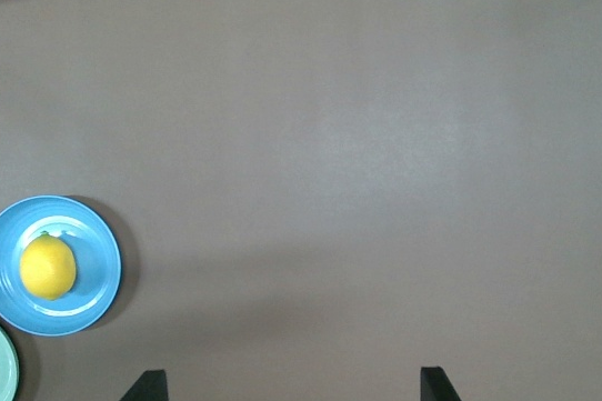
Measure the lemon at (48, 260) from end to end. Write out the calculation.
Real size ≈ 8.5 cm
Edge pixels: (48, 236), (48, 299)
Apparent size = 299 - 236 = 63 px
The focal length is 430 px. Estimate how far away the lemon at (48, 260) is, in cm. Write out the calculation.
Depth = focal length × real size / apparent size = 430 × 8.5 / 63 = 58.0 cm
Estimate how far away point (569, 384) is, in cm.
62.7
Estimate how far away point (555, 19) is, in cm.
60.1
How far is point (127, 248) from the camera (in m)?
0.62
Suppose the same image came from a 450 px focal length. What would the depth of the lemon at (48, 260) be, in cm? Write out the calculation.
Depth = focal length × real size / apparent size = 450 × 8.5 / 63 = 60.7 cm
